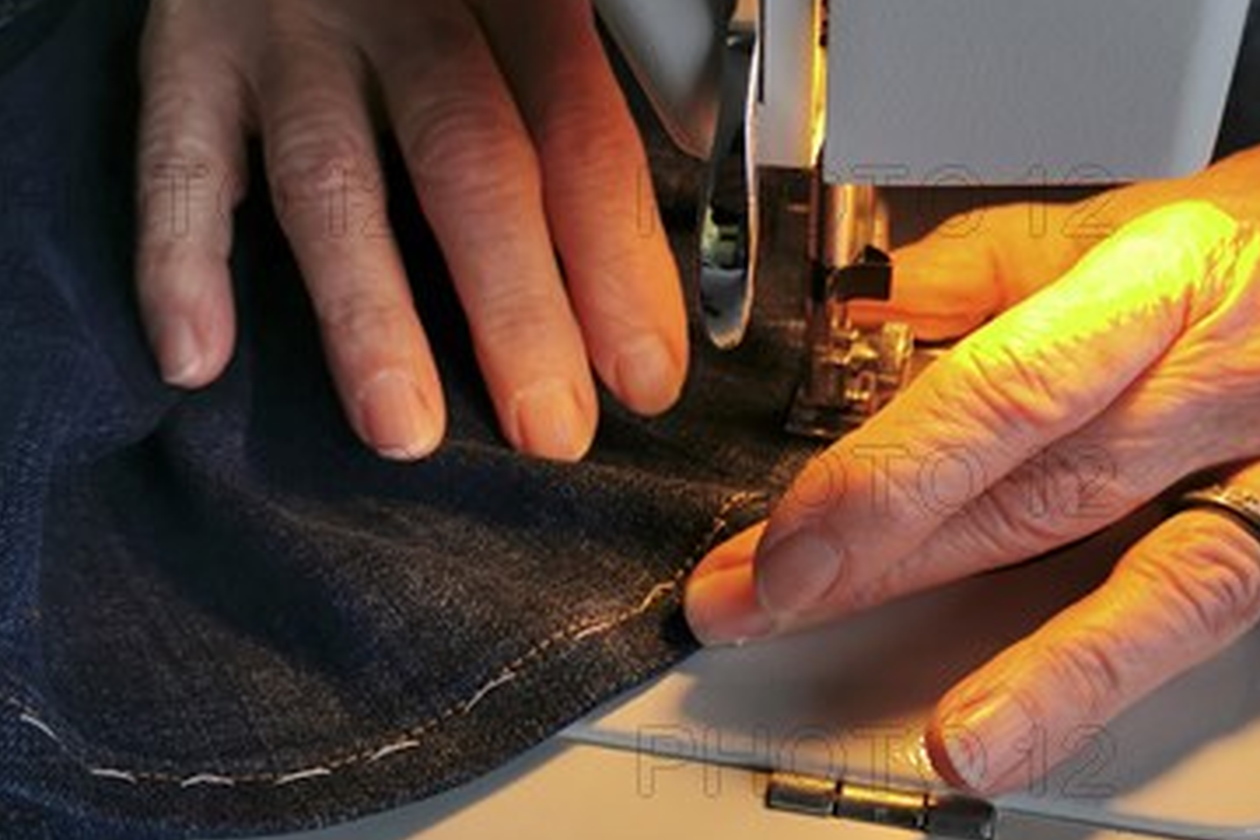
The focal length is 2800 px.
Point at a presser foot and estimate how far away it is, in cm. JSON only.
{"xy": [848, 376], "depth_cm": 45.4}
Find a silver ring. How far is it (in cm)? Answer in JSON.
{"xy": [1258, 526], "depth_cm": 43.6}
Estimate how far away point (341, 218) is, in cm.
46.0
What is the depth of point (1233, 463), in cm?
45.2
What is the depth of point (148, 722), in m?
0.416
